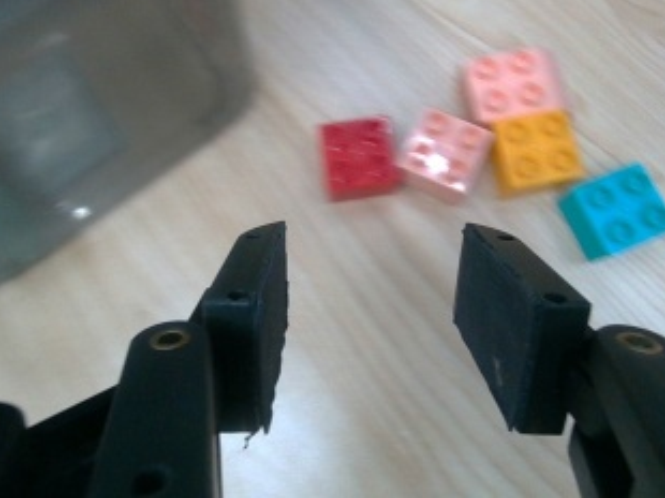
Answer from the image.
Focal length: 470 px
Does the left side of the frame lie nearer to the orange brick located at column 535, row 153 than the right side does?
No.
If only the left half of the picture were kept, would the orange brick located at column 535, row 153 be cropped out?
Yes.
